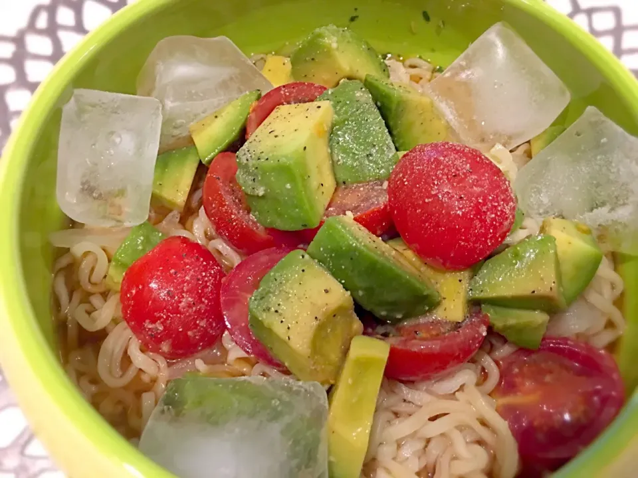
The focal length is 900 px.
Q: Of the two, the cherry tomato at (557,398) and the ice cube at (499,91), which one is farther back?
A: Checking the cherry tomato at (557,398) against the ice cube at (499,91), the farther from the camera turns out to be the ice cube.
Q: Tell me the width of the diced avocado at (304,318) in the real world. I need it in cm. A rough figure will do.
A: The diced avocado at (304,318) is roughly 2 cm across.
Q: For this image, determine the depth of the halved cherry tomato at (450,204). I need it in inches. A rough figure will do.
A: The estimated depth of the halved cherry tomato at (450,204) from the camera is 7 in.
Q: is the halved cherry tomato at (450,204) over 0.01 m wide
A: yep
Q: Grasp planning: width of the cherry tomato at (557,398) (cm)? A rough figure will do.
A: A grasp on the cherry tomato at (557,398) requires a jaw opening of about 3 cm.
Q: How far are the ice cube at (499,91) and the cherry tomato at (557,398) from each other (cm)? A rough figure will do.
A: The ice cube at (499,91) and the cherry tomato at (557,398) are 8 cm apart.
